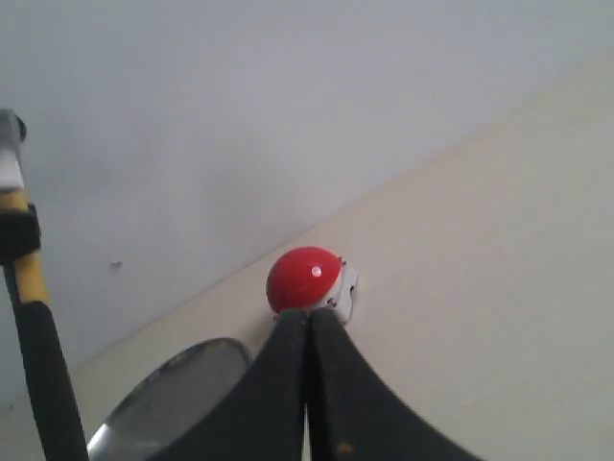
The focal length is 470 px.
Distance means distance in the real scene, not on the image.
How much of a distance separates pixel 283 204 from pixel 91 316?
39.4 cm

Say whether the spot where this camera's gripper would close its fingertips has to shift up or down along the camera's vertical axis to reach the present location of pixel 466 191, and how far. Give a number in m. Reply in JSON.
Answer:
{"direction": "up", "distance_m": 0.058}

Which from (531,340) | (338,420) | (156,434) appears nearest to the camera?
(338,420)

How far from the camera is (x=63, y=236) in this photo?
733 millimetres

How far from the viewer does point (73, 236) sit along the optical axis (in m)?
0.733

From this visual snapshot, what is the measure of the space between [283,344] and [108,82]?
61.5 centimetres

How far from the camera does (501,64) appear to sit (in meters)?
0.611

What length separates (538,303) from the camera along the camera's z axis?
0.357 meters

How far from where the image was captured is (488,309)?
1.254 feet

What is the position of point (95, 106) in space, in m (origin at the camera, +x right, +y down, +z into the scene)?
(-0.280, -0.142, 0.637)

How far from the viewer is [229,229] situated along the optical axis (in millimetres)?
727

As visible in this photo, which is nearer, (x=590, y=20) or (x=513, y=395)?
(x=513, y=395)

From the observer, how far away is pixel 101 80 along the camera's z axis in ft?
2.036

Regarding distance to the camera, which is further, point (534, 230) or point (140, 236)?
point (140, 236)

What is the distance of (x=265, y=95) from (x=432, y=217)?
269 mm

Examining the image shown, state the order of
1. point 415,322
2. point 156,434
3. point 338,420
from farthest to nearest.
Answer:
point 156,434 > point 415,322 > point 338,420

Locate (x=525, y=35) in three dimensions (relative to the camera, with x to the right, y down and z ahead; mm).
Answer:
(273, -220, 593)

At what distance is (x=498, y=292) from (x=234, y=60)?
0.419m

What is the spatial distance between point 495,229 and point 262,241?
37.6cm

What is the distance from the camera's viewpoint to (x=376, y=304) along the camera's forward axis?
47.6 centimetres

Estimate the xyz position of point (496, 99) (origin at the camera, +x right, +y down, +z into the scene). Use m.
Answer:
(0.254, -0.150, 0.632)

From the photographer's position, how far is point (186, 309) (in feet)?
2.527

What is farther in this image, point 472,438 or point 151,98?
point 151,98

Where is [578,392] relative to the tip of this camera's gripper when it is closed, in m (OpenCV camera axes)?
(0.163, 0.075, 0.167)

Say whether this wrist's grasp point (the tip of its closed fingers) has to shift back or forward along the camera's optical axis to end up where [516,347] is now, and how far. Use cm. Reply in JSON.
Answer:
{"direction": "forward", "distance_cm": 21.9}

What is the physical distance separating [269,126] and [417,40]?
22.0 cm

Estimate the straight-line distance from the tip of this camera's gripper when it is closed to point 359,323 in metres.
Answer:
0.362
